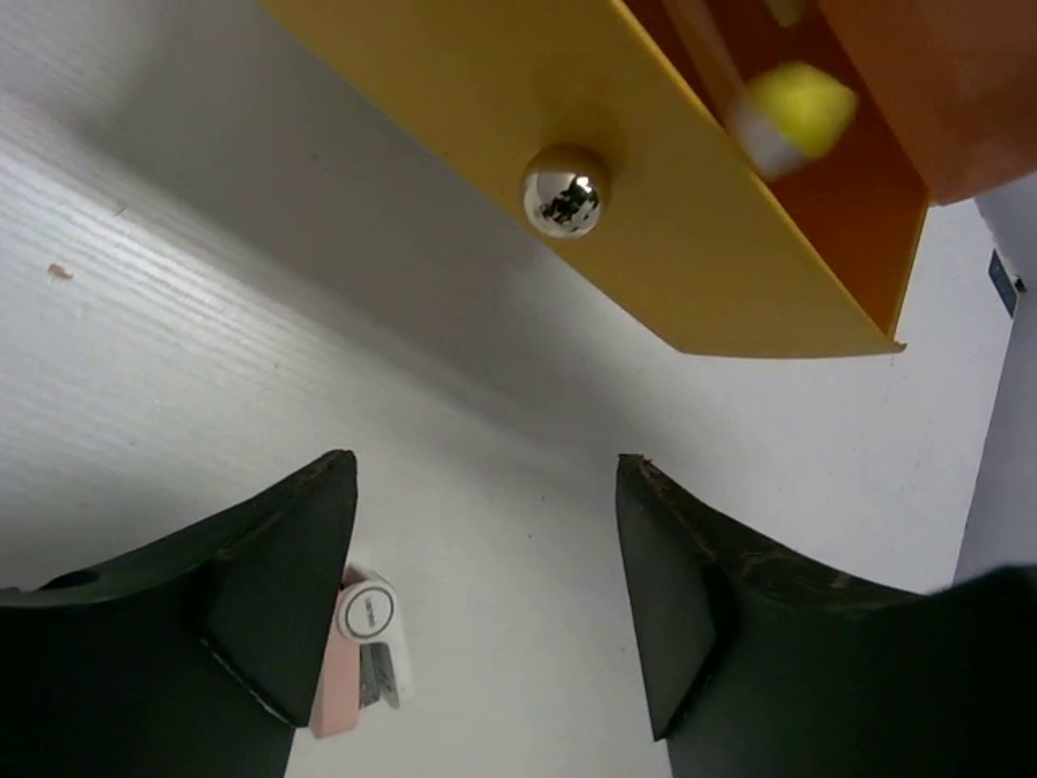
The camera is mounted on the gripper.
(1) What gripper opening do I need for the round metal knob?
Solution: Roughly 2.1 cm.
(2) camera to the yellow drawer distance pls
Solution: Estimated at 14.2 cm.
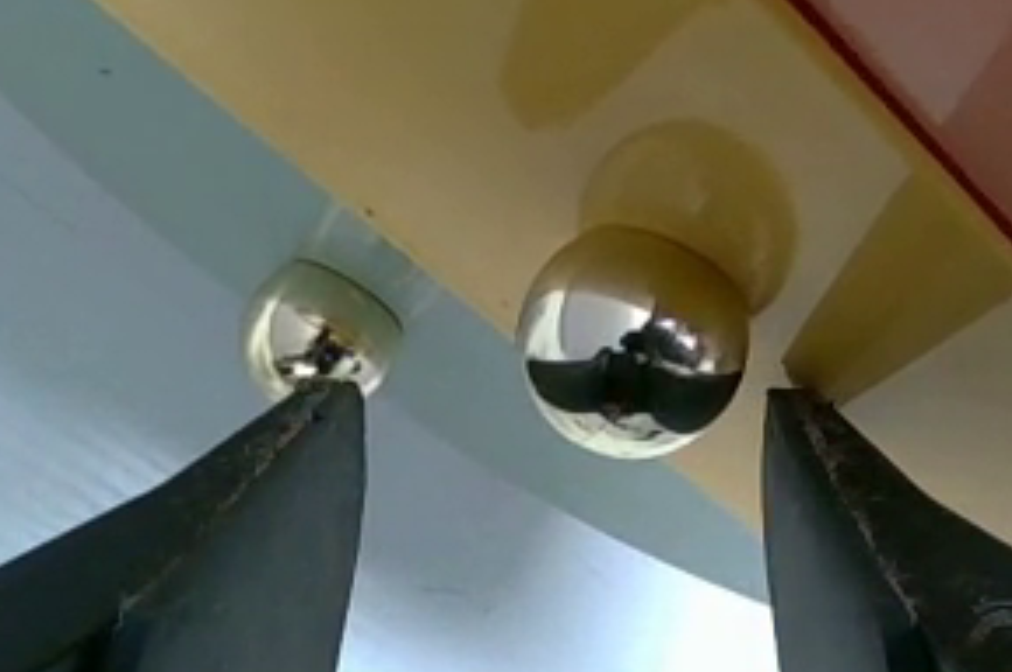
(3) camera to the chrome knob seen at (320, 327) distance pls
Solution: Estimated at 19.5 cm.
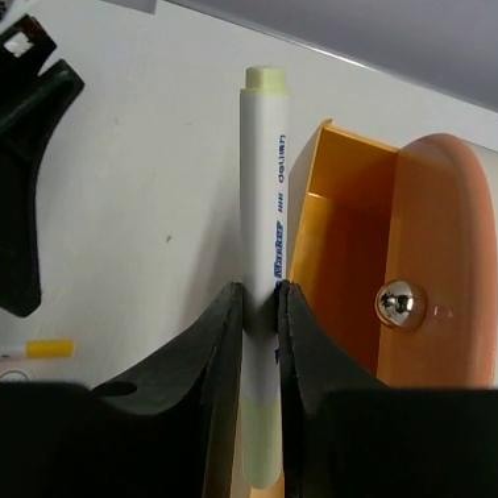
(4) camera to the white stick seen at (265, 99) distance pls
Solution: Estimated at 12.9 cm.
